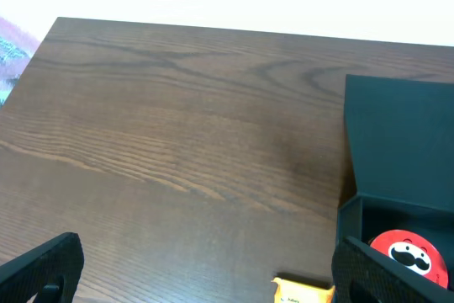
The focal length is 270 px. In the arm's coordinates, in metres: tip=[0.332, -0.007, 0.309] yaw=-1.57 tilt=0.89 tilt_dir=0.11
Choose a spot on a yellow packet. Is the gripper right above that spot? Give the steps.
Yellow packet: at (293, 291)
Going straight down, the gripper lands at: (233, 269)
Offset right in the image ≈ 0.075 m
Offset up in the image ≈ -0.026 m
Image right, in the arm's axes = (cos(yaw), sin(yaw)) = (cos(-1.57), sin(-1.57)) = (0.001, -1.000)
Image up, in the arm's axes = (-sin(yaw), cos(yaw)) = (1.000, 0.001)
Move = offset right × image right + offset up × image up = 0.075 × (0.001, -1.000) + (-0.026) × (1.000, 0.001) = (-0.026, -0.075) m
New position = tip + move = (0.332, -0.007) + (-0.026, -0.075) = (0.306, -0.082) m
Distance to move = √((-0.026)² + (-0.075)²) = 0.079 m
Lined up (within 0.02 m)? 0.079 ≥ 0.02, so no
